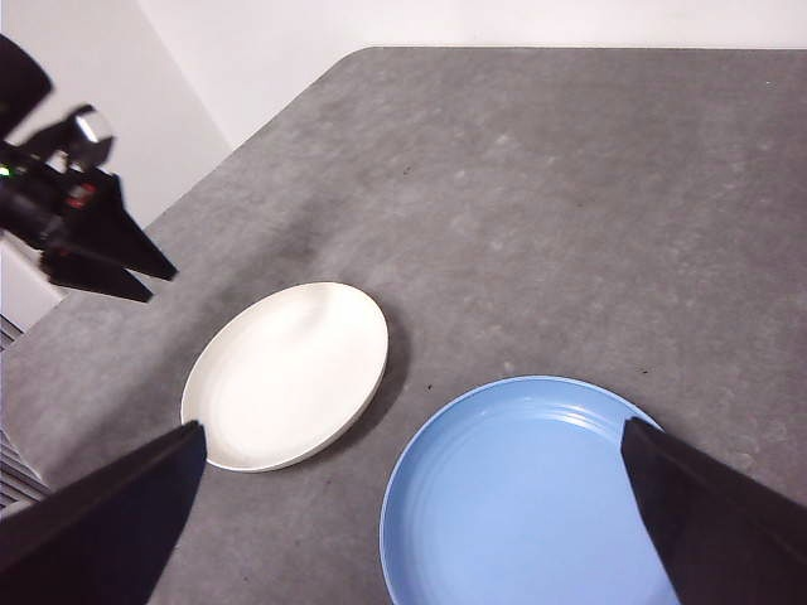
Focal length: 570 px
**Along the direction of approach, how far does the blue plate at pixel (508, 509) lie ahead of the tips?**
roughly 0.198 m

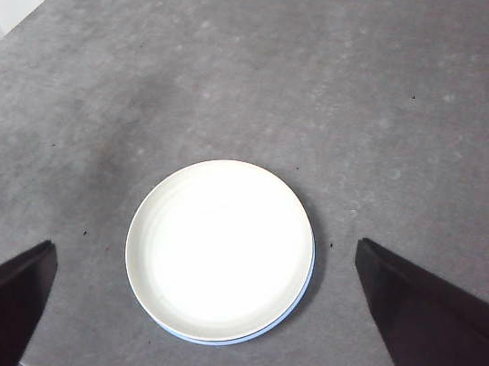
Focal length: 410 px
**Along the direction of approach, how far does the white plate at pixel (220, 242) lie ahead of the tips?**
roughly 0.291 m

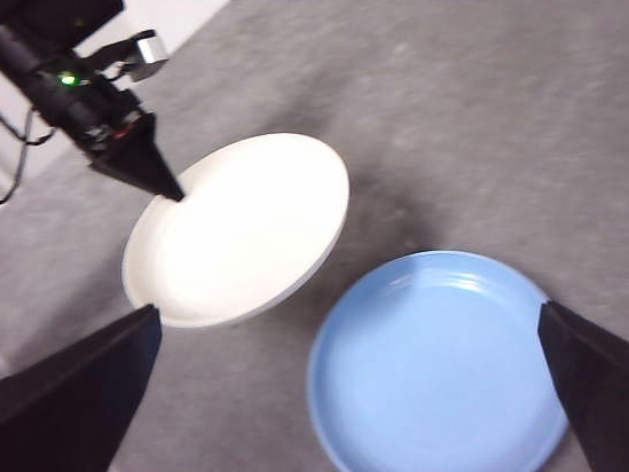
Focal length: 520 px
**Along the direction of approach, how far does the blue plate at pixel (430, 380) lie ahead of the tips?**
roughly 0.219 m

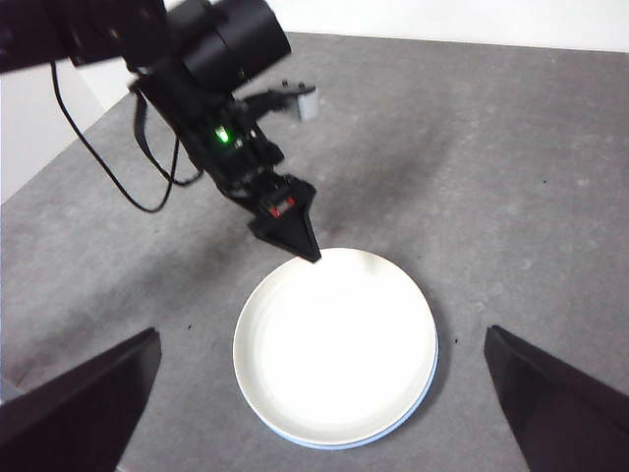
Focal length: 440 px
**Along the direction of approach, how far does the white plate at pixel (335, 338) lie ahead of the tips?**
roughly 0.287 m

